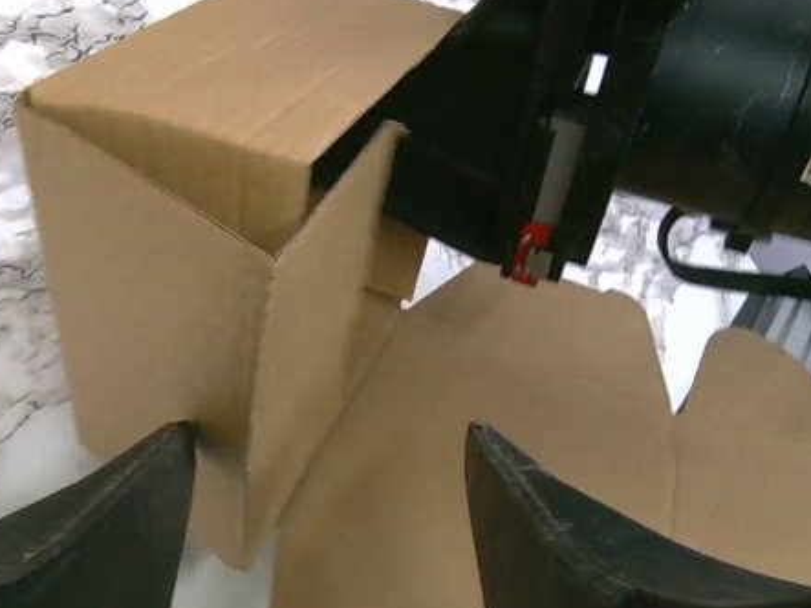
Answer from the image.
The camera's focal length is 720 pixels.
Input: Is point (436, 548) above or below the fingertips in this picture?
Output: Below
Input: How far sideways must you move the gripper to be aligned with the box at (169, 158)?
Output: Left 27 mm
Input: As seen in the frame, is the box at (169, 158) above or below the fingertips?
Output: Above
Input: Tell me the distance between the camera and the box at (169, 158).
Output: About 126 mm
